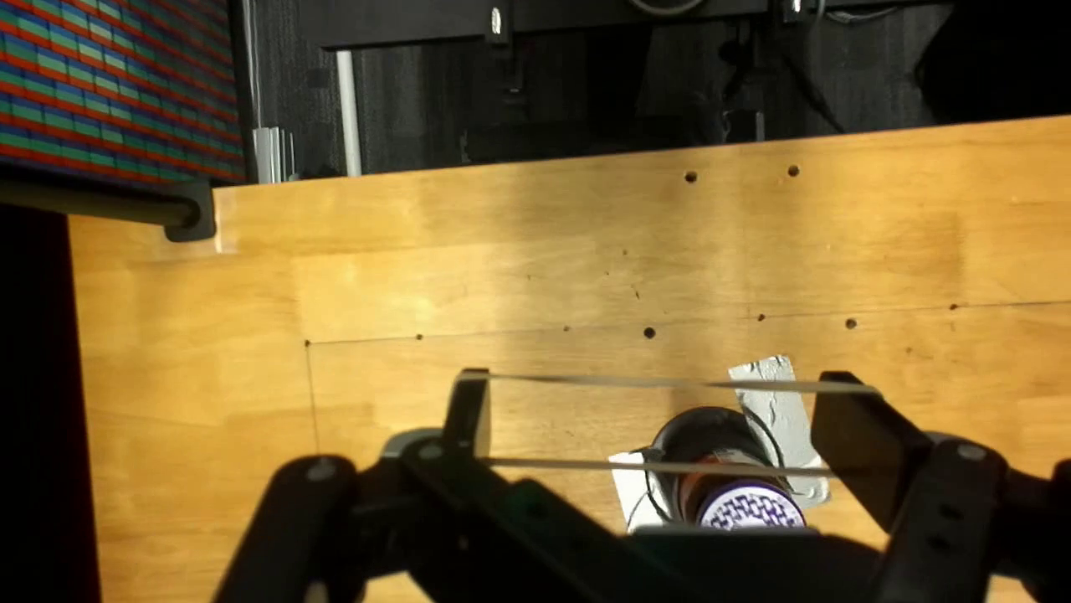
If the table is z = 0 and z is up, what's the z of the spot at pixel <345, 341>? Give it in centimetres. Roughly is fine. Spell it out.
Zero centimetres
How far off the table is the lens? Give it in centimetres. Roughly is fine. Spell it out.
Fifty-two centimetres
